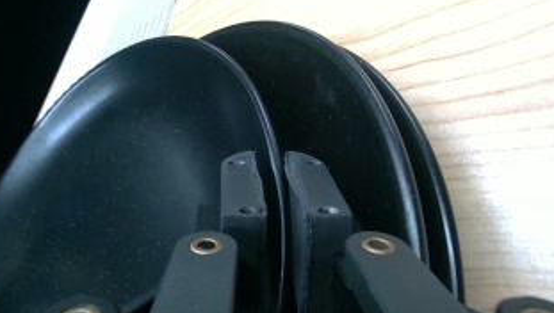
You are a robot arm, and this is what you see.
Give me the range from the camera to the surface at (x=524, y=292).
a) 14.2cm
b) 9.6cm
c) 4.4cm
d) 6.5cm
b) 9.6cm

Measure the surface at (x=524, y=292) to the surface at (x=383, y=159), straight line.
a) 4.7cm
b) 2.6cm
a) 4.7cm

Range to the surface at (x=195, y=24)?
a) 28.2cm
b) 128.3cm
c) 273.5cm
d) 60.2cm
a) 28.2cm

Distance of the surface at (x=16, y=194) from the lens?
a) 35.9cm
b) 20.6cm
b) 20.6cm

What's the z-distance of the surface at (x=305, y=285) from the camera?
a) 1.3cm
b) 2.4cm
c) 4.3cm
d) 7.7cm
d) 7.7cm

